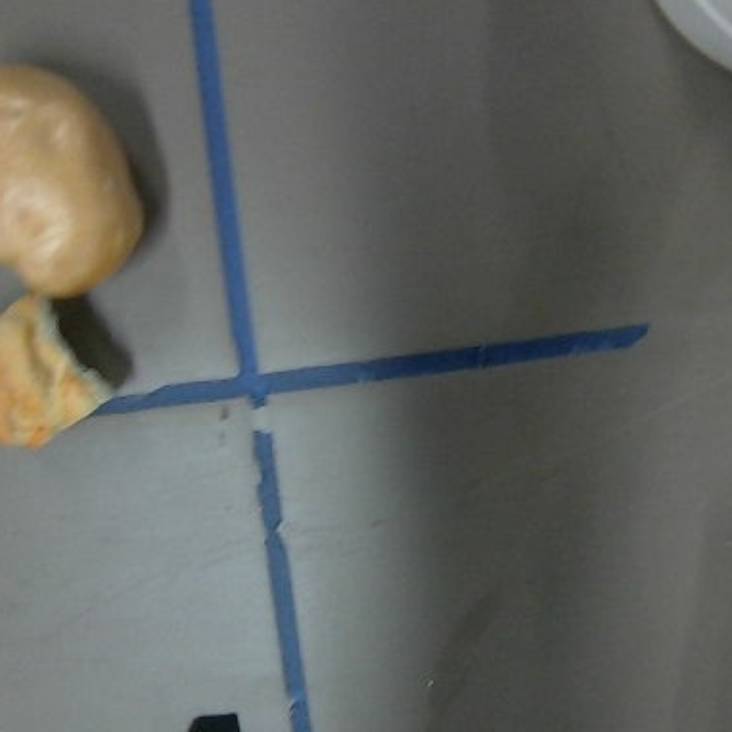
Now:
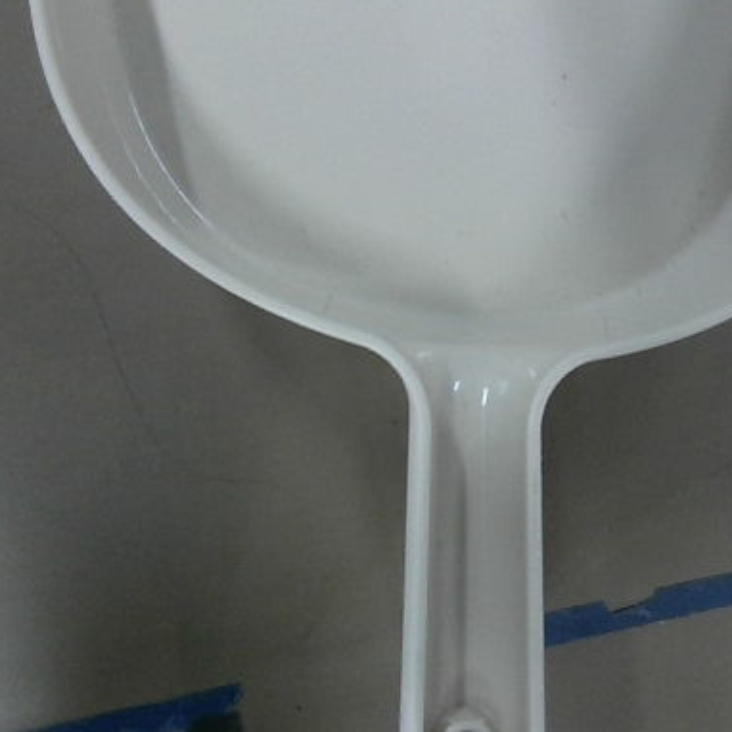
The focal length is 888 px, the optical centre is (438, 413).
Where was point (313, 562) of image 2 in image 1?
[704, 250]
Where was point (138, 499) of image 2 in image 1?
[600, 198]
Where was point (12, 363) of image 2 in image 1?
[532, 102]
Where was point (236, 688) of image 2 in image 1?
[646, 327]
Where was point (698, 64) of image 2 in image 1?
out of view
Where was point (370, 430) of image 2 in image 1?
out of view
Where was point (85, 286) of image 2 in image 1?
[582, 53]
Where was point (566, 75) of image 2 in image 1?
out of view
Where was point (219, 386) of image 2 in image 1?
[658, 127]
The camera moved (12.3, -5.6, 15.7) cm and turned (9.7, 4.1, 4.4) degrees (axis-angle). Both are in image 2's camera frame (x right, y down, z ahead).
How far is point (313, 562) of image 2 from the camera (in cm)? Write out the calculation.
Same point in image 1: (704, 250)
Lens distortion: small
With the camera's turn undone = (704, 250) rotated by (-9.7, -4.1, -4.4) degrees = (625, 387)
Parallax in x = 625 − 313 = 312 px
Pixels from centre = 625 − 438 = 187 px
Depth = (focal length × move right − pixels from centre × move ahead) / parallax = (888 × 12.3 − 187 × 15.7) / 312 = (10922.4 − 2935.9) / 312 = 7986.5 / 312 = 25.6 cm
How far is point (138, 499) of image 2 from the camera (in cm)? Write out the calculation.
Same point in image 1: (600, 198)
Lens distortion: small
With the camera's turn undone = (600, 198) rotated by (-9.7, -4.1, -4.4) degrees = (521, 345)
Parallax in x = 521 − 138 = 383 px
Pixels from centre = 521 − 438 = 83 px
Depth = (focal length × move right − pixels from centre × move ahead) / parallax = (888 × 12.3 − 83 × 15.7) / 383 = (10922.4 − 1303.1) / 383 = 9619.3 / 383 = 25.1 cm
